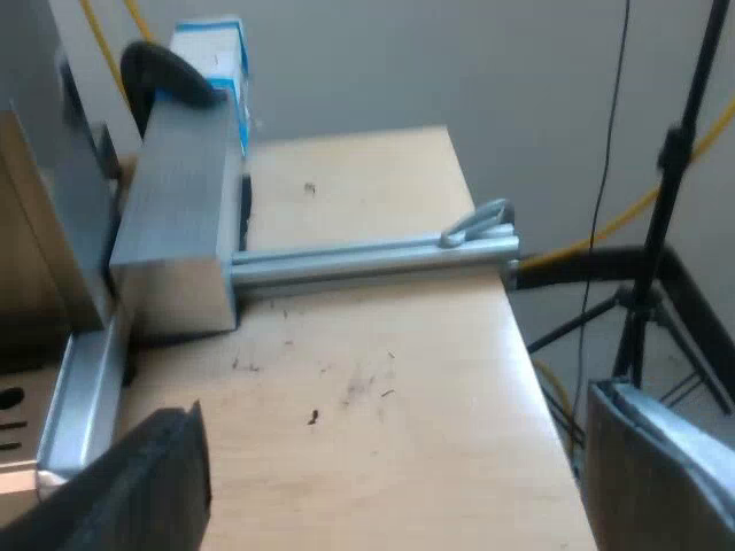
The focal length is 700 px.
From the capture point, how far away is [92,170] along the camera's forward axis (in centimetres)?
53.3

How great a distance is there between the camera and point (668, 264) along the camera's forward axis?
159.2cm

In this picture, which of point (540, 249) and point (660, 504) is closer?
point (660, 504)

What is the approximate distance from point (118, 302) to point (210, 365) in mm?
82

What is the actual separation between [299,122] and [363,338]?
2.435 ft

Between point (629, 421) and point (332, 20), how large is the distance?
44.08 inches

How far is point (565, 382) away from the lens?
4.877 ft

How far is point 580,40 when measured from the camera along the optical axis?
1.20m

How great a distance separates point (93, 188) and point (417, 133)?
394 millimetres

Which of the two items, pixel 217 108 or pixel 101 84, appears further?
pixel 101 84

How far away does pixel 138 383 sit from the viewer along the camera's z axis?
528mm

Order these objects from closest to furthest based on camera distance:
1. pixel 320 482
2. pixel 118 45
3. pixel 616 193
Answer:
pixel 320 482 < pixel 118 45 < pixel 616 193

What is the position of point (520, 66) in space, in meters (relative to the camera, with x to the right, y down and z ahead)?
(0.245, -0.381, 1.209)

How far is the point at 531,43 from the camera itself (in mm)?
1186

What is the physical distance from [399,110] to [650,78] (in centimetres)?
46.3

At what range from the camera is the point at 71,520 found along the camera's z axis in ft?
0.26

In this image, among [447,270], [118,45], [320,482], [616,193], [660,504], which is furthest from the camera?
[616,193]

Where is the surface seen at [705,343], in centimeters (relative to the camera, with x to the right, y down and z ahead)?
(70.5, 12.0, 152.1)

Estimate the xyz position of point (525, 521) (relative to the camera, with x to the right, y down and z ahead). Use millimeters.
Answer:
(89, 141, 426)

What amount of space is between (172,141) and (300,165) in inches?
5.98

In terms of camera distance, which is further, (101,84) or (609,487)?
(101,84)

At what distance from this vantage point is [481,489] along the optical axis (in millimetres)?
445

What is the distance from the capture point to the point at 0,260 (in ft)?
1.47
